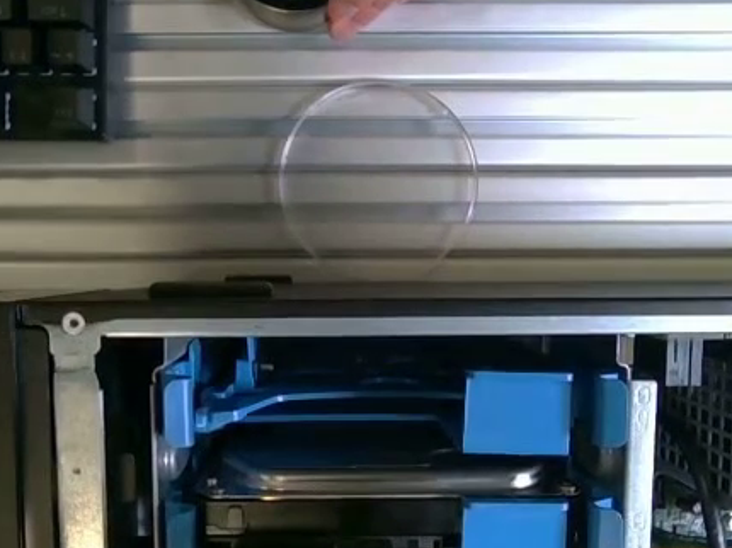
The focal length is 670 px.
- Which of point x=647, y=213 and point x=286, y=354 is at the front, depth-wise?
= point x=286, y=354
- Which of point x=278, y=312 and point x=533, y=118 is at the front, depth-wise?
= point x=278, y=312
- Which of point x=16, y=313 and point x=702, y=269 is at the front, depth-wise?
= point x=16, y=313
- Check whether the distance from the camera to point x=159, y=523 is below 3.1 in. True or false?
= false
